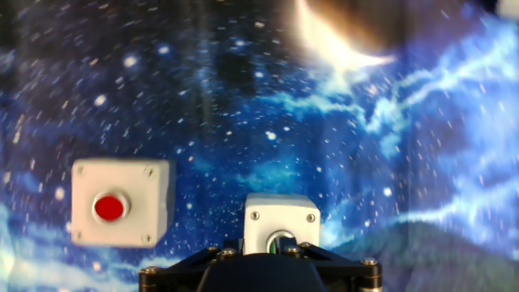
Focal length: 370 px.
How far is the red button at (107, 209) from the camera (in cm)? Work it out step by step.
Actual size ~ 2.3 cm
Edges: (97, 214), (122, 202)
Size in pixels = sqrt((122 - 97)**2 + (214 - 202)**2) = 28 px
Distance from the camera = focal length * actual size / size in pixels = 370 * 2.3 / 28 = 30.4 cm
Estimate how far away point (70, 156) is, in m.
0.400
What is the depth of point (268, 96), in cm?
40.4
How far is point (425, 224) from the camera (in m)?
0.420
